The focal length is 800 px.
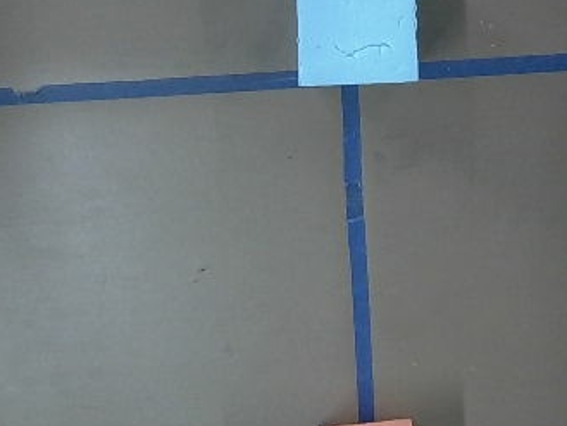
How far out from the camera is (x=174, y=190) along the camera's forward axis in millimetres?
475

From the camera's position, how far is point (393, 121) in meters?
0.456

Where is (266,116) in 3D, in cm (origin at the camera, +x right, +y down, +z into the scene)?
(-1.0, -5.5, 46.1)

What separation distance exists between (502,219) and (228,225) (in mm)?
162

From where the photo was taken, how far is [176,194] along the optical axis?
47.5 cm

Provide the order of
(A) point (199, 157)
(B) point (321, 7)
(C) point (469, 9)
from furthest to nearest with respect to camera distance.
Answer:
(A) point (199, 157)
(C) point (469, 9)
(B) point (321, 7)

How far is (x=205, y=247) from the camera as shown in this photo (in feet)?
1.580

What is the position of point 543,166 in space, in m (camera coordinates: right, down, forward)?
(0.151, -0.027, 0.454)

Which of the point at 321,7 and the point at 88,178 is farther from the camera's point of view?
the point at 88,178

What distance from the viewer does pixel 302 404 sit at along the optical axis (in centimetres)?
50.0

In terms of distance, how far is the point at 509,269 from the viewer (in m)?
0.470

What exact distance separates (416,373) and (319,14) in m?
0.228

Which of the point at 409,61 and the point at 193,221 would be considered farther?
the point at 193,221

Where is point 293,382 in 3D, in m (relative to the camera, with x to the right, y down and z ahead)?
(0.007, 0.104, 0.497)

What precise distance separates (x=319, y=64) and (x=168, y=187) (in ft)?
0.426

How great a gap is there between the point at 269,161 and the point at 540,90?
0.526 ft

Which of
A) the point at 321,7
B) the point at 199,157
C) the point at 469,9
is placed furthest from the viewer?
the point at 199,157

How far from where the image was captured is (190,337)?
1.625ft

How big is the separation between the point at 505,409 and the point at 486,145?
0.546 feet

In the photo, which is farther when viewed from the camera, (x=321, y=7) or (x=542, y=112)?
(x=542, y=112)

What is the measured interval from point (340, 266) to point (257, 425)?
4.53 inches

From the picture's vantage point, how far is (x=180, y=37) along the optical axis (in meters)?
0.455

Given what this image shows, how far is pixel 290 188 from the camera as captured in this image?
0.470 m
